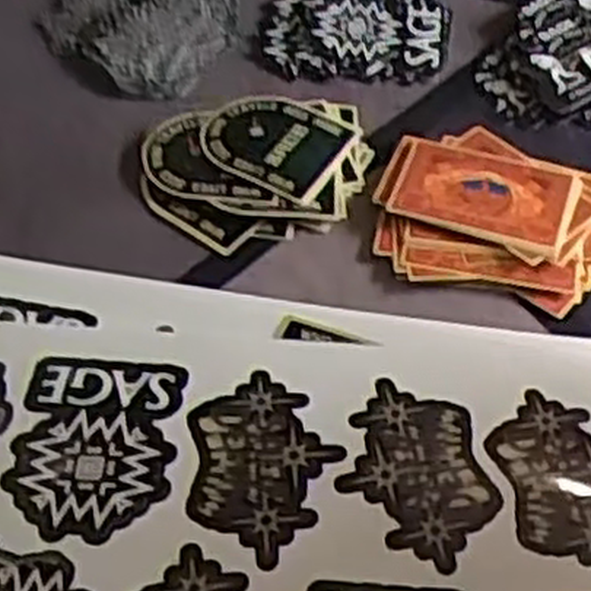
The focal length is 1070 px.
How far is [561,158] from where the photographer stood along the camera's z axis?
0.521 m

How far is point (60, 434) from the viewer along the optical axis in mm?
391

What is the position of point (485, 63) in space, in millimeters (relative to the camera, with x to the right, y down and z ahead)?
(101, -123, 566)

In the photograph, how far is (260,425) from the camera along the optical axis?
39.2cm

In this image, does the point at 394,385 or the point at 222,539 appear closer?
the point at 222,539

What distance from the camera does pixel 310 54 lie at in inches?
22.25

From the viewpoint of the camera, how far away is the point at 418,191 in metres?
0.494

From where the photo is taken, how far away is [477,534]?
14.38 inches

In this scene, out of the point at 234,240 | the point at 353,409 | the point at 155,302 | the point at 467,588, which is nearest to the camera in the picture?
the point at 467,588

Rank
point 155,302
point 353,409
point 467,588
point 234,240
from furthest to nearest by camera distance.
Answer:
point 234,240 > point 155,302 > point 353,409 > point 467,588

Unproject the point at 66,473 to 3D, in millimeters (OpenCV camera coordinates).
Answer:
(-80, 62, 380)

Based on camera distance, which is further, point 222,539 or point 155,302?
point 155,302

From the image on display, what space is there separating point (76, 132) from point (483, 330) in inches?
8.95

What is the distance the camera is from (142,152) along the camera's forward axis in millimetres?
513

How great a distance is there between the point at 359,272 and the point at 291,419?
0.346 feet

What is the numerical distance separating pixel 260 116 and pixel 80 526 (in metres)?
0.238

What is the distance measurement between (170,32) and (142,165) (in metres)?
0.097

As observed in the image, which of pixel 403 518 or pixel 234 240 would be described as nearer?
pixel 403 518

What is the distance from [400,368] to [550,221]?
0.398ft

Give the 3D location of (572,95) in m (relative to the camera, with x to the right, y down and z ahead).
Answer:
(0.141, -0.102, 0.539)

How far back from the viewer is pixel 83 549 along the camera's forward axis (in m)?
0.363

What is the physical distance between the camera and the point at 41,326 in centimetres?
42.7

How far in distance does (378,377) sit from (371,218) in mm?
107
